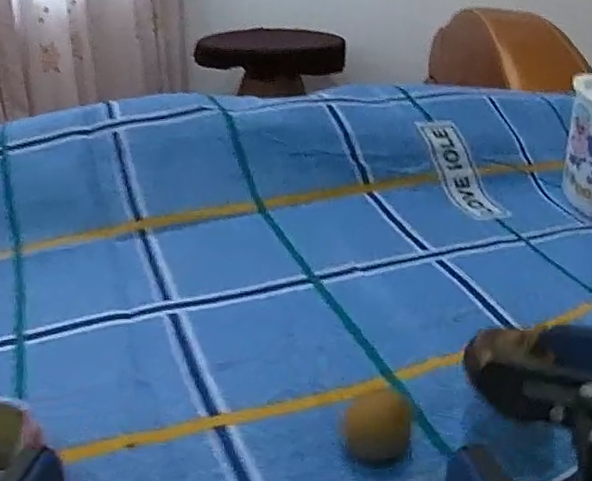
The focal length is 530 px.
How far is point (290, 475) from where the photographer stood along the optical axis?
6.88 inches

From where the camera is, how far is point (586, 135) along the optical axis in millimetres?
354

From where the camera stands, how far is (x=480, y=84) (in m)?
1.384

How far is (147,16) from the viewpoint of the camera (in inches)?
78.78

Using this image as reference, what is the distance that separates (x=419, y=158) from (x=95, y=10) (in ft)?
5.880

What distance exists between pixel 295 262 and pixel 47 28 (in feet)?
5.043

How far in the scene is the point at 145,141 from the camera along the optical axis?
33.5cm

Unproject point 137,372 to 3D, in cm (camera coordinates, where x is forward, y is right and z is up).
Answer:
(21.6, -6.9, -5.7)

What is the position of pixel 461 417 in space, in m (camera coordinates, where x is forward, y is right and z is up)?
(0.202, 0.069, -0.071)

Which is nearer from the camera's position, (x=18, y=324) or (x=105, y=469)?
(x=105, y=469)

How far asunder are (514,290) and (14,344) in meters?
0.267

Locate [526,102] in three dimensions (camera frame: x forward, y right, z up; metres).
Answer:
(0.441, 0.212, 0.131)

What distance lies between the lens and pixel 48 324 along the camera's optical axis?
242 mm

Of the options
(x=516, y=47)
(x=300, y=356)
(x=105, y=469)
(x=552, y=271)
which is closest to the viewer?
(x=105, y=469)

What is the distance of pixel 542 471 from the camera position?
0.176 metres

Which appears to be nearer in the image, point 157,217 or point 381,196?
point 157,217

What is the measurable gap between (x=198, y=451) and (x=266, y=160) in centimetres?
21.4

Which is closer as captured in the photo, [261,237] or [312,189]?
[261,237]

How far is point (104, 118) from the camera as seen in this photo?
34.0cm

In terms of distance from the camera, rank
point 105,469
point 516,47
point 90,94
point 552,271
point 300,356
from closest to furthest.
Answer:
point 105,469 → point 300,356 → point 552,271 → point 516,47 → point 90,94

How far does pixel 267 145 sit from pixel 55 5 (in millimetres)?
1503

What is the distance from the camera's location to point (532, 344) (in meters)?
0.180

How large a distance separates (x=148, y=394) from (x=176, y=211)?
5.71 inches
